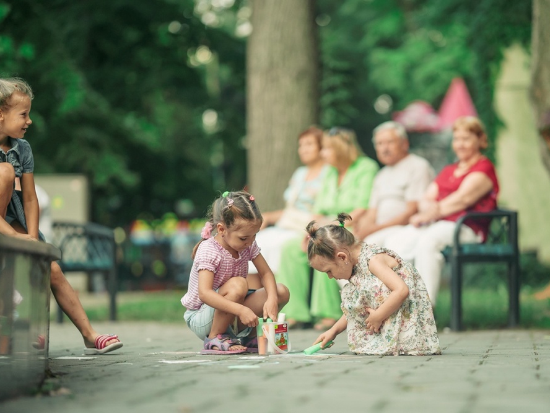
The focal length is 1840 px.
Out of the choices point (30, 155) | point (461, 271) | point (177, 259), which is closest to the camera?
point (30, 155)

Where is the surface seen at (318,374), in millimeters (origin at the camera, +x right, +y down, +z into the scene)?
(218, 836, 9185)

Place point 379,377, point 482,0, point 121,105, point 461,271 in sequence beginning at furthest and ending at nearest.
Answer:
point 121,105 → point 482,0 → point 461,271 → point 379,377

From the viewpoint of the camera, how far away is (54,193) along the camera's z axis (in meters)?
38.4

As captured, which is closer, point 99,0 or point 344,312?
point 344,312

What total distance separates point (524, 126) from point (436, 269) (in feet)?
62.4

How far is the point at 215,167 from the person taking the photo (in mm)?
74113

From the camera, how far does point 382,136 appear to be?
17.8m

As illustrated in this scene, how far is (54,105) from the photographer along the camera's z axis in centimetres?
3537

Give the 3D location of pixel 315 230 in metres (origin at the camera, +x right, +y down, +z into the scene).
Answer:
(0.25, 0.15, 11.34)

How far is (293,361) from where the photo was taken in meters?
10.6

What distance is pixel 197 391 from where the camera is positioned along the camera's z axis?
7.99 m

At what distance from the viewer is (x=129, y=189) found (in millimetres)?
45957

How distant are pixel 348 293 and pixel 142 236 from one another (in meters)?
64.4

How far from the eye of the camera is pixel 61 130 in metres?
37.8

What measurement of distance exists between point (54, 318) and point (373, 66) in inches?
1319

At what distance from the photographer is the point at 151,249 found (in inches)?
2479

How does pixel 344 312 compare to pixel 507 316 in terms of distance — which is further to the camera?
pixel 507 316

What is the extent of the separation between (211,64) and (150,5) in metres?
34.4

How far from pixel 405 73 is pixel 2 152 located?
42124mm

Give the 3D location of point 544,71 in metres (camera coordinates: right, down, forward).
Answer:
(3.07, -1.53, 20.94)

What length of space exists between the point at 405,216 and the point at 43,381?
8678 millimetres

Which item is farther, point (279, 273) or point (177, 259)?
point (177, 259)
